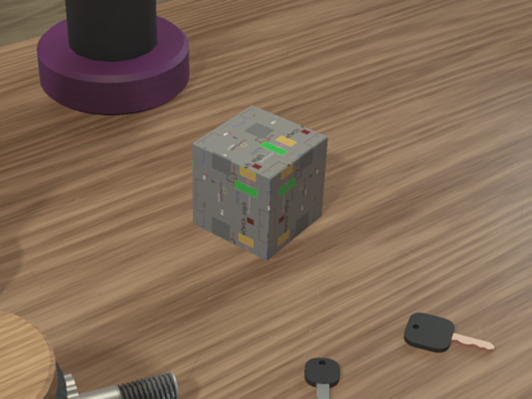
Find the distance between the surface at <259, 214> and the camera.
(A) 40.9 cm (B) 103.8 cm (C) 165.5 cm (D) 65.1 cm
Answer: D
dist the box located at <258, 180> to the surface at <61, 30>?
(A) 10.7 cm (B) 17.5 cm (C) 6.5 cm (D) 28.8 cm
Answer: D
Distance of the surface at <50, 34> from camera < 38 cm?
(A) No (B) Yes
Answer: A
